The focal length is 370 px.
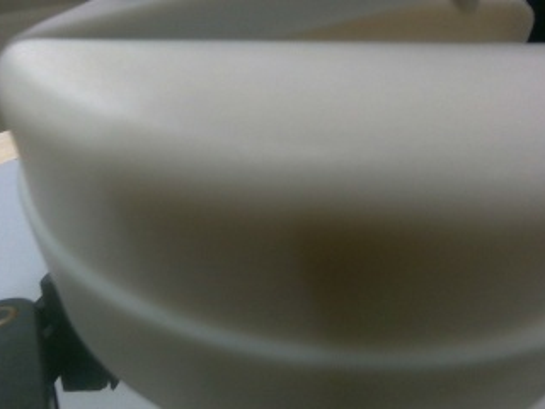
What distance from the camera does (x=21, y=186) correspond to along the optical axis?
213 mm

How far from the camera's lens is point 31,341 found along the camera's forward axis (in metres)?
0.053

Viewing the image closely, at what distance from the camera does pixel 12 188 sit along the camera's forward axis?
21.1 cm

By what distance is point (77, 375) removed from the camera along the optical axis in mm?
62

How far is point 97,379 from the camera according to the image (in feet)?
0.208

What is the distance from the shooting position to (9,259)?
167 millimetres
